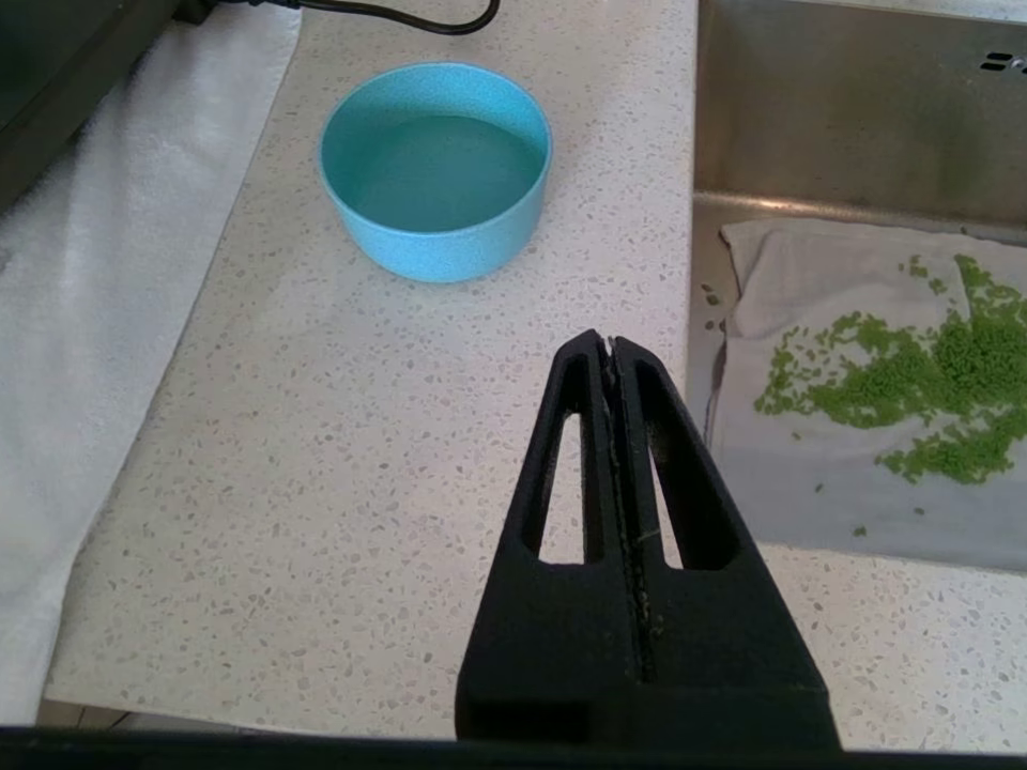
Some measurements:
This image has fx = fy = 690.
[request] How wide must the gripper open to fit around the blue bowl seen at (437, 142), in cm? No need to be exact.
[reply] Best guess: 11 centimetres.
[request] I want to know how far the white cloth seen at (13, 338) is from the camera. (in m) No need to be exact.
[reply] I'd estimate 0.33 metres.
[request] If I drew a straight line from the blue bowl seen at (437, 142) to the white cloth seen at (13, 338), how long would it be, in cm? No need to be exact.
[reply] 23 centimetres
